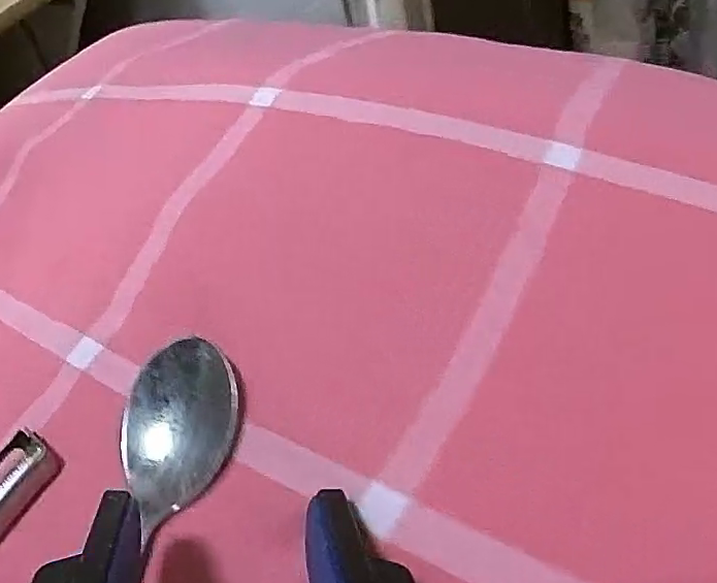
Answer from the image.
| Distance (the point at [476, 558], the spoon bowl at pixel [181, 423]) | 0.07 metres |
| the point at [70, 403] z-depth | 0.16 metres |
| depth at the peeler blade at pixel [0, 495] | 0.14 metres |
